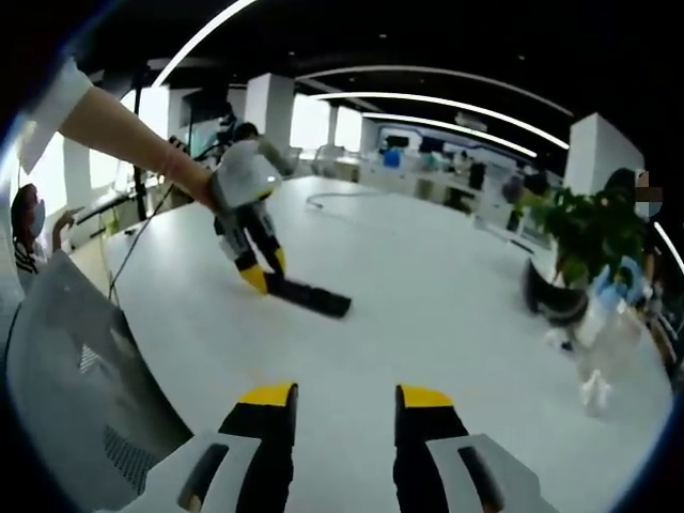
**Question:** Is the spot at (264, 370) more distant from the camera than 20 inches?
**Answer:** no

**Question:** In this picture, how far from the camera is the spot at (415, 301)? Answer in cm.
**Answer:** 34.0 centimeters

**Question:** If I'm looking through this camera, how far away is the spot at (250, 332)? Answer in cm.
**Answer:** 25.5 centimeters

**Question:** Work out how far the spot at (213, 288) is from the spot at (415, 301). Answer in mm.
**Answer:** 319 millimeters

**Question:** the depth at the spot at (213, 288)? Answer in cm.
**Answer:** 31.7 centimeters

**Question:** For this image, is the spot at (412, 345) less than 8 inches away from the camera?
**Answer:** no

